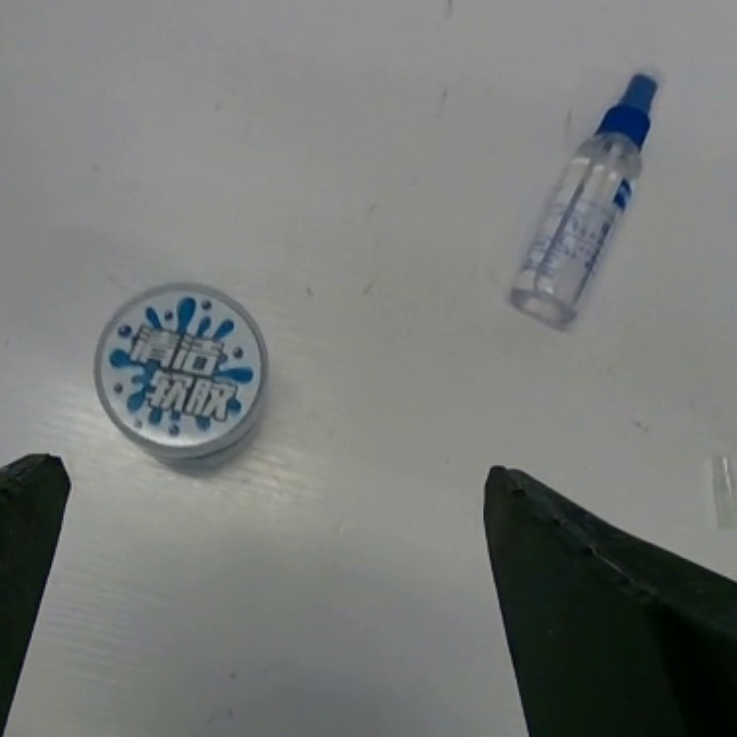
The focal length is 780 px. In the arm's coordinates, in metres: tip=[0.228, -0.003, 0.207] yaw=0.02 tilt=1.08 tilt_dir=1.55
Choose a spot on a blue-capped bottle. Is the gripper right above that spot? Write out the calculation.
Blue-capped bottle: pixel (589, 201)
Where the gripper would land: (251, 518)
Error right in the image ≈ 0.148 m
Error up in the image ≈ 0.140 m
Image right, in the arm's axes = (cos(yaw), sin(yaw)) = (cos(0.02), sin(0.02)) = (1.000, 0.020)
Image up, in the arm's axes = (-sin(yaw), cos(yaw)) = (-0.020, 1.000)
Move = error right × image right + error up × image up = 0.148 × (1.000, 0.020) + 0.140 × (-0.020, 1.000) = (0.145, 0.143) m
Target = tip + move = (0.228, -0.003) + (0.145, 0.143) = (0.373, 0.140) m
Length of the move = √(0.145² + 0.143²) = 0.204 m
Lined up (within 0.02 m)? 0.204 ≥ 0.02, so no
